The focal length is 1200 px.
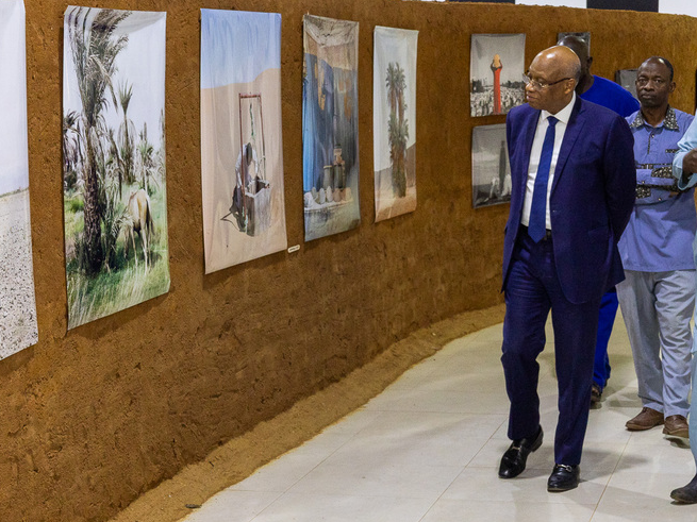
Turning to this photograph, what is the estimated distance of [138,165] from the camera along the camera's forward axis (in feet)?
13.1

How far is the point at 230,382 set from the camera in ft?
15.7

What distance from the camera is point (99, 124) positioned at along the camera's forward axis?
12.3 feet

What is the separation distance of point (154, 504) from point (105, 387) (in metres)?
0.52

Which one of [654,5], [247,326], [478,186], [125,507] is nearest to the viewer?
[125,507]

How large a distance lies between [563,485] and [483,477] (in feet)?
1.06

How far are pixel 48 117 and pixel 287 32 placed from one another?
1.87 meters

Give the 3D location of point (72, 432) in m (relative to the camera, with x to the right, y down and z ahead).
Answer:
(-0.84, 0.52, 3.71)

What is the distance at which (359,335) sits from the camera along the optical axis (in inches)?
240

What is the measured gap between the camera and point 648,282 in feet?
16.8

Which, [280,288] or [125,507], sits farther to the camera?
[280,288]

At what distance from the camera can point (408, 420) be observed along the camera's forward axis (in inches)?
212

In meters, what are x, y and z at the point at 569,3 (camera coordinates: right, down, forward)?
(1.80, -2.10, 9.67)

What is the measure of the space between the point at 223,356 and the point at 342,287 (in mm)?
1248

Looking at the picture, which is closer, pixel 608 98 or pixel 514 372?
pixel 514 372

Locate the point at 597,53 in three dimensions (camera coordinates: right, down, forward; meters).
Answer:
(1.72, -1.43, 8.18)

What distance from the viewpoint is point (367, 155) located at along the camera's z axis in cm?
608

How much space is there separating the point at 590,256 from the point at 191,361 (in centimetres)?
151

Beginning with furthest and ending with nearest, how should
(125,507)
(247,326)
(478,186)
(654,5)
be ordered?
(654,5) > (478,186) > (247,326) > (125,507)

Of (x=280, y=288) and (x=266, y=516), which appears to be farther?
(x=280, y=288)

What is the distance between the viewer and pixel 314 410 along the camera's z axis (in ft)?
17.8

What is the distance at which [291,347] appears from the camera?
5.33 m

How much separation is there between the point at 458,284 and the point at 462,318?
0.70 ft
